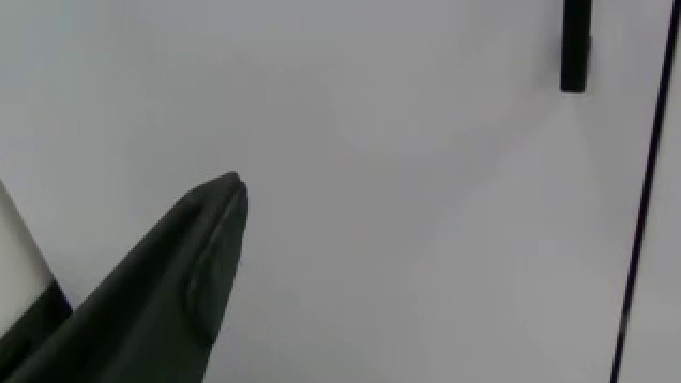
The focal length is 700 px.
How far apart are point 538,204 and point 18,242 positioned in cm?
38.2

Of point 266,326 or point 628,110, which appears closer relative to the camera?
point 628,110

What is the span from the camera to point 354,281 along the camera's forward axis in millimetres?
455

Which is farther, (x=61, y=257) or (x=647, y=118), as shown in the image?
(x=61, y=257)

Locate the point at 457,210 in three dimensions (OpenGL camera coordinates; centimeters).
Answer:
(6.6, -1.1, -38.5)

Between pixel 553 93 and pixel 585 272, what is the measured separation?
0.375ft

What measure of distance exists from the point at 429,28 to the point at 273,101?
0.10 metres

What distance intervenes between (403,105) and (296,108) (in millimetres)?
62

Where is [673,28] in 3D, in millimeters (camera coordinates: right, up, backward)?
(138, 69, -274)

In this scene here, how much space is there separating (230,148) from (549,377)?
0.804ft

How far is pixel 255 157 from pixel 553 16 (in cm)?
19.4

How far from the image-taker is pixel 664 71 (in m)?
0.29

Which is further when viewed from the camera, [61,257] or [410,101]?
[61,257]

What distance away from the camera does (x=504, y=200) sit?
367mm

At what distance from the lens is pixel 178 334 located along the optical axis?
10.0 cm

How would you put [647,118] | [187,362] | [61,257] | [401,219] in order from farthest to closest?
[61,257]
[401,219]
[647,118]
[187,362]

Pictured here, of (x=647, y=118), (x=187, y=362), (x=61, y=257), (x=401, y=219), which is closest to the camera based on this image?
(x=187, y=362)

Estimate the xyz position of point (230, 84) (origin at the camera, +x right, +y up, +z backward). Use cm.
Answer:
(-5.7, 5.7, -39.2)

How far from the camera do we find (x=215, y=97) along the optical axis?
1.316ft

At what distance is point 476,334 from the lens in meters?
0.44

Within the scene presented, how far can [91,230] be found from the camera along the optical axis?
1.671ft

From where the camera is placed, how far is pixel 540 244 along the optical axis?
37.4cm

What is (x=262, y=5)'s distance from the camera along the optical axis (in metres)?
0.35
